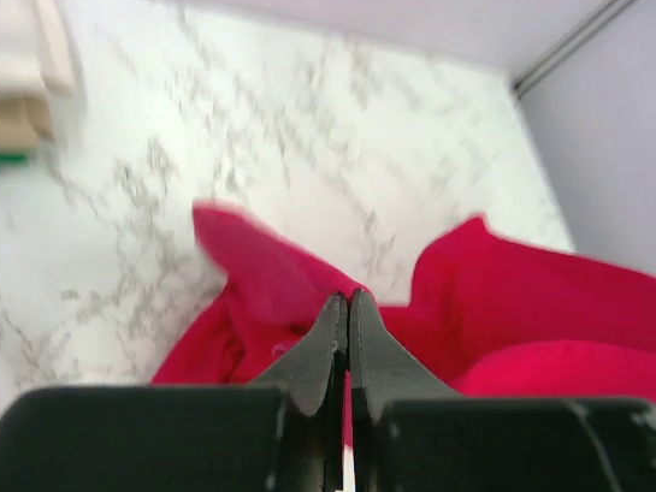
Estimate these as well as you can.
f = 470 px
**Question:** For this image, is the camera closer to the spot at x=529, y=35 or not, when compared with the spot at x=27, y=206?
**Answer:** no

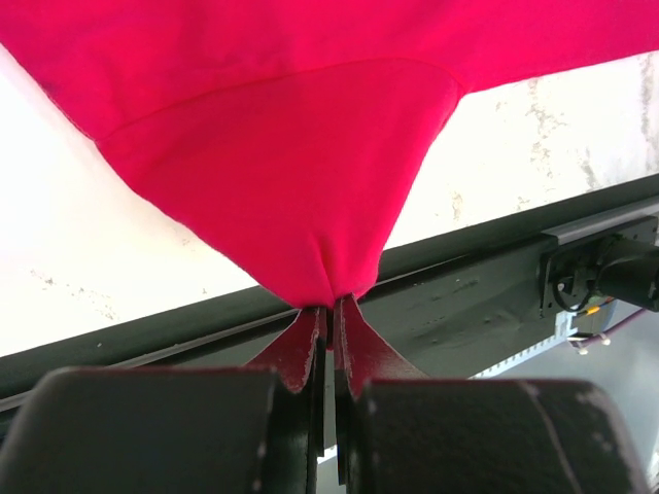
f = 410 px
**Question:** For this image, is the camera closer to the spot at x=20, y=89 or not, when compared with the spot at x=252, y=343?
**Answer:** yes

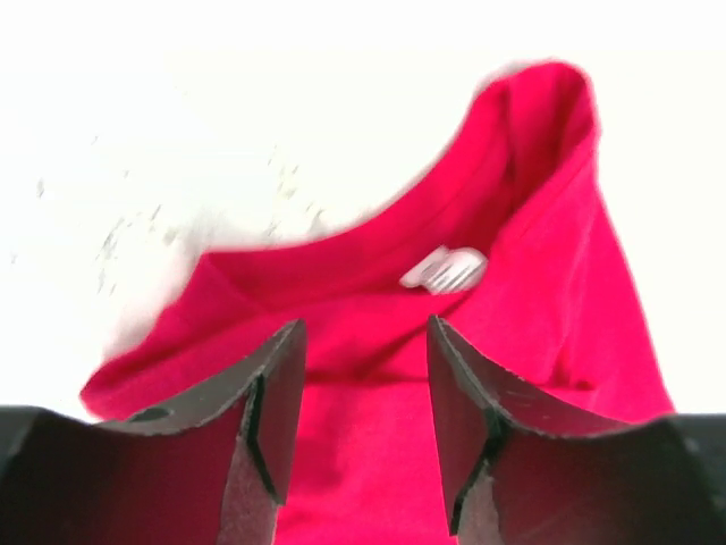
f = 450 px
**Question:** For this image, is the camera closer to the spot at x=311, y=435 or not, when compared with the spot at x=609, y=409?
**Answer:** yes

